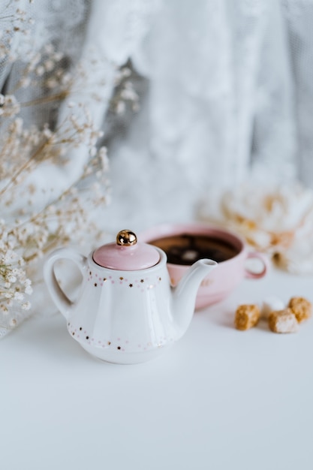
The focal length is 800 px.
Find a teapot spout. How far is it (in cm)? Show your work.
Pixel: (189, 293)
Endpoints: (179, 335), (202, 259)
Span in pixels = √((202 − 179)² + (335 − 259)²) = 79 px
Physical span ≈ 7.8 cm
Distance from the camera = focal length × physical span / span in pixels = 800 × 7.8 / 79 = 79.0 cm
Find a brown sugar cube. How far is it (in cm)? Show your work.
Pixel: (283, 321)
Endpoints: (269, 319), (298, 324)
Span in pixels = √((298 − 269)² + (324 − 319)²) = 29 px
Physical span ≈ 3.2 cm
Distance from the camera = focal length × physical span / span in pixels = 800 × 3.2 / 29 = 88.3 cm
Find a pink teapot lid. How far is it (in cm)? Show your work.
Pixel: (126, 254)
Endpoints: (93, 254), (159, 254)
Span in pixels = 159 − 93 = 66 px
Physical span ≈ 6.4 cm
Distance from the camera = focal length × physical span / span in pixels = 800 × 6.4 / 66 = 77.6 cm
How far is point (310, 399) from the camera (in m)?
0.756
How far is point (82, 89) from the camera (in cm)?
105.6
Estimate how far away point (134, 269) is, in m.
0.765
